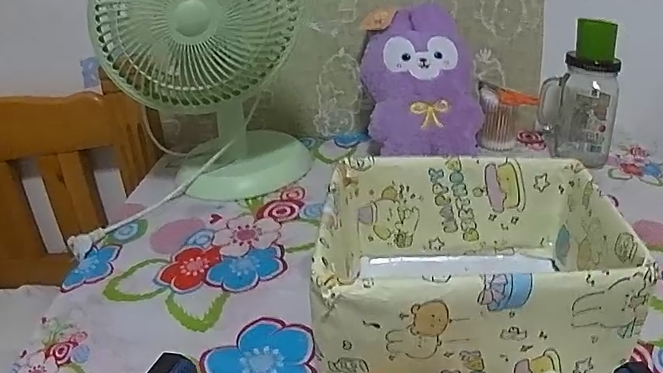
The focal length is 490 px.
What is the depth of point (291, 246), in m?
0.45
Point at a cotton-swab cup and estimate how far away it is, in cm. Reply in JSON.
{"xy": [497, 123], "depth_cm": 62.6}
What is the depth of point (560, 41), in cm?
65.2
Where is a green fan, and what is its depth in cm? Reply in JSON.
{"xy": [200, 34], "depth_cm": 39.6}
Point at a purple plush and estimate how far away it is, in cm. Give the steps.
Location: (422, 82)
Endpoints: (366, 90), (474, 75)
Apparent span = √((474 − 366)² + (90 − 75)²) = 109 px
Actual span ≈ 13.3 cm
Distance = focal length × actual span / apparent span = 490 × 13.3 / 109 = 59.8 cm
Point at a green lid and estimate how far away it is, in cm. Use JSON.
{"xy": [597, 41], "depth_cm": 52.8}
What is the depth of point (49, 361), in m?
0.30
